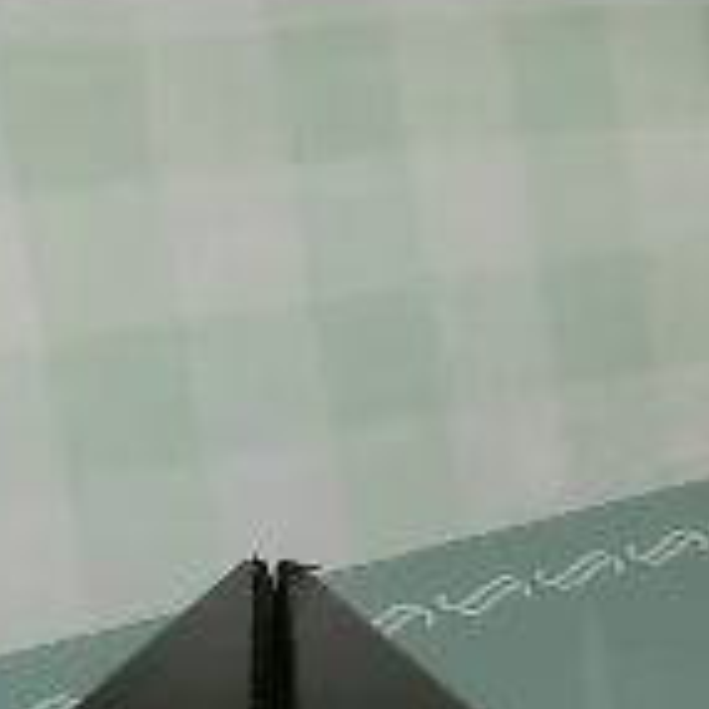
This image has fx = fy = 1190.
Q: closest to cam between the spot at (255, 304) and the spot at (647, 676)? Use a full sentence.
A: In the depth comparison of the spot at (255, 304) and the spot at (647, 676), the closer one is the spot at (255, 304).
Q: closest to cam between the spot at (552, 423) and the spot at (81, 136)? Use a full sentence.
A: Comparing how far the spot at (552, 423) and the spot at (81, 136) are from the camera, the nearer is the spot at (81, 136).
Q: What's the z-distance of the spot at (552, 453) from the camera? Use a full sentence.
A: The distance between the lens and the spot at (552, 453) is 381 millimeters.
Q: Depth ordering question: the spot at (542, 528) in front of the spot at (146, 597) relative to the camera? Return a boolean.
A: false
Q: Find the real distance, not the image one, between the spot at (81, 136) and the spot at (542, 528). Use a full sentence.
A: Measured point to point, the spot at (81, 136) and the spot at (542, 528) are 184 millimeters apart.
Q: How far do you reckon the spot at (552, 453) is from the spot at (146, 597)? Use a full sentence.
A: The Euclidean distance from the spot at (552, 453) to the spot at (146, 597) measures 138 millimeters.
